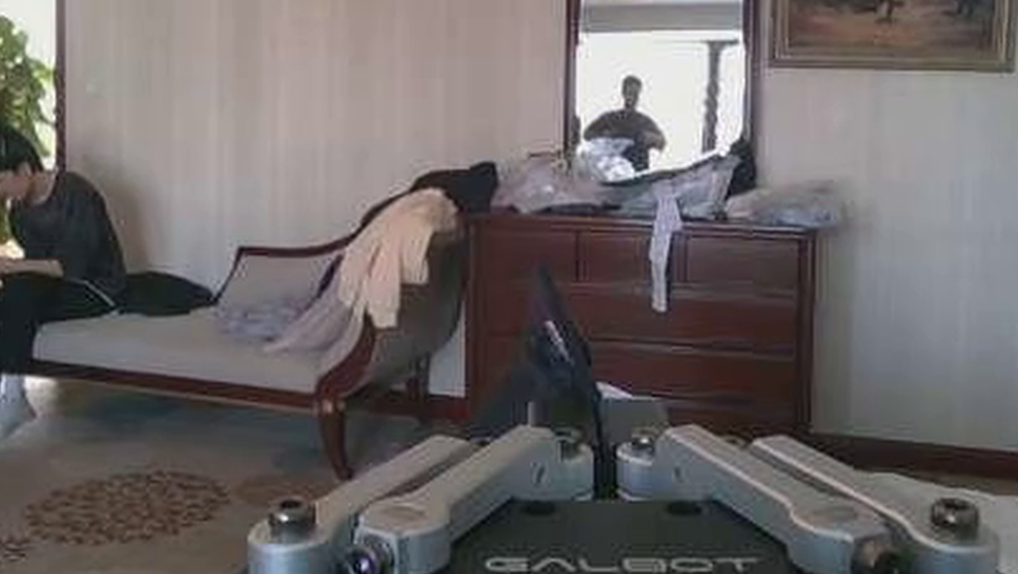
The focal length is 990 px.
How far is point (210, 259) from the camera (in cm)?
434.5
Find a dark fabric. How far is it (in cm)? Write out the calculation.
Position in the image: (64, 228)
Opposite edges: (46, 201), (114, 298)
Span in pixels = √((114 - 46)² + (298 - 201)²) = 118 px
True span ≈ 47.2 cm
Depth = focal length · true span / span in pixels = 990 · 47.2 / 118 = 396.0 cm
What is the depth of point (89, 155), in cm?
451.8
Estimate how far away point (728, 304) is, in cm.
317.2
